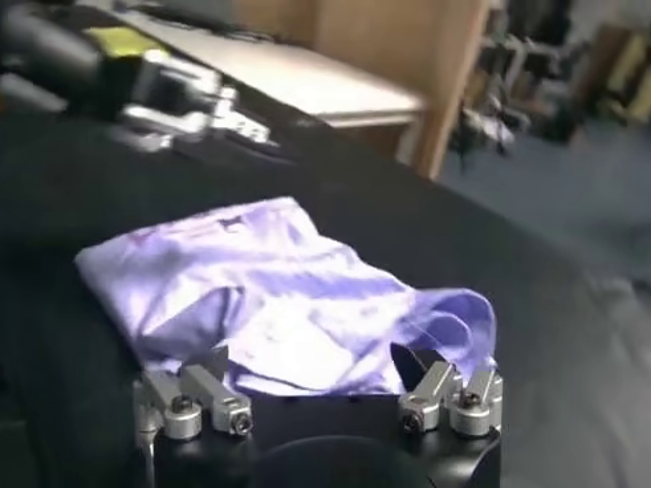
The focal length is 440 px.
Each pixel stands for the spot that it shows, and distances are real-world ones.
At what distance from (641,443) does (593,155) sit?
485.8 centimetres

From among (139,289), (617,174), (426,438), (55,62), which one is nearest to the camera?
(426,438)

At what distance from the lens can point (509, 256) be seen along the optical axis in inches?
21.20

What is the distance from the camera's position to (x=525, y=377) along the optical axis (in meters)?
0.367

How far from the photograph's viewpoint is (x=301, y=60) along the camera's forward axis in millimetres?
1438

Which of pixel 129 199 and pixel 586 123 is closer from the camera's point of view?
pixel 129 199

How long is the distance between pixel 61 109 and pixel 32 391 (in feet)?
0.570

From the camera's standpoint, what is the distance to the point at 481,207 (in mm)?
649

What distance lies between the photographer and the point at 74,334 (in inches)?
11.45

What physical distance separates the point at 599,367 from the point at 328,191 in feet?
1.158

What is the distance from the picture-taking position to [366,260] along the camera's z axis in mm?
466

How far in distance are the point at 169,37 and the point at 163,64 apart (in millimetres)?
1295

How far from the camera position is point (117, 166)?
0.525m

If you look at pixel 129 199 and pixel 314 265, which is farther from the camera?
pixel 129 199

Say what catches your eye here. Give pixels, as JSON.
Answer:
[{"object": "shirt", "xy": [263, 299]}]

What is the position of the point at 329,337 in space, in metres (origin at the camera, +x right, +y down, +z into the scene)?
(0.002, 0.061, 0.287)

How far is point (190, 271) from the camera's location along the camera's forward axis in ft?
0.994

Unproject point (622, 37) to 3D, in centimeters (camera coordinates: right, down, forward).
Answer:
(383.8, -267.3, 601.4)
